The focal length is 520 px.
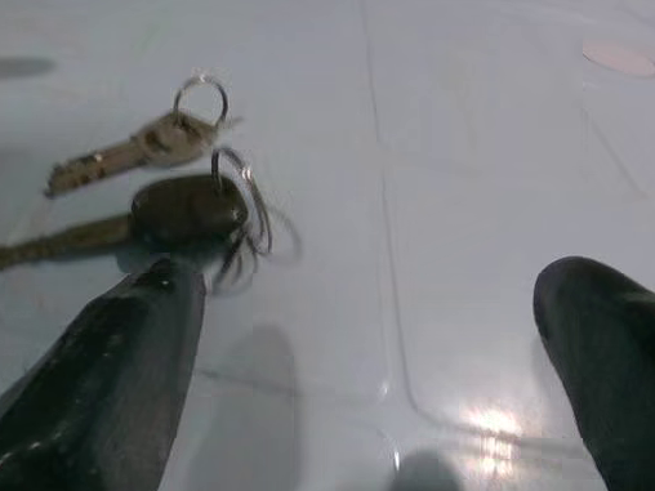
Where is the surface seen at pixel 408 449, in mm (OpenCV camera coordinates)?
(19, 49, 125)

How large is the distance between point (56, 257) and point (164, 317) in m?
0.090

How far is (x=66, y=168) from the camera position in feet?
0.586

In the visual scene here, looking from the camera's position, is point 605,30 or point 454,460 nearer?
point 454,460

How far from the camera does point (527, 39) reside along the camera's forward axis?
33.5 cm

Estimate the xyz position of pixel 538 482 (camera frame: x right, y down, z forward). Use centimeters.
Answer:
(5.0, 5.7, 12.3)

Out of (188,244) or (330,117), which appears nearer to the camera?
(188,244)

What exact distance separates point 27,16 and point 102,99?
0.095m

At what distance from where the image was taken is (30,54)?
0.771 feet

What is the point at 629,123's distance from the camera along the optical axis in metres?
0.266

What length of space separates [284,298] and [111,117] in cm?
11.2

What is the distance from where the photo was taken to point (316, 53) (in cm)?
27.2

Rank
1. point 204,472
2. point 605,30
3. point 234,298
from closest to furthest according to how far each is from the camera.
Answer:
point 204,472, point 234,298, point 605,30

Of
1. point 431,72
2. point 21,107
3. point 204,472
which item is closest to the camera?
point 204,472

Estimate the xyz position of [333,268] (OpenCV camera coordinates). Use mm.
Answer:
(2, 7, 163)

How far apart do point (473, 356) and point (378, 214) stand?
0.201 ft

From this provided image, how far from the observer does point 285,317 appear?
0.484 feet

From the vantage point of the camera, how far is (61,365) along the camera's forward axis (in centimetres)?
6.5

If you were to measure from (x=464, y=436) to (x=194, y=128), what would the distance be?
0.470ft

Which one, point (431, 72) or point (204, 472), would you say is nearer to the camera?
point (204, 472)

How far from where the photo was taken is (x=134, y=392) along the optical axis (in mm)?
68

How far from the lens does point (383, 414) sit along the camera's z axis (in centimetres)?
13.1

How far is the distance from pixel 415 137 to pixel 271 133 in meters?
0.063
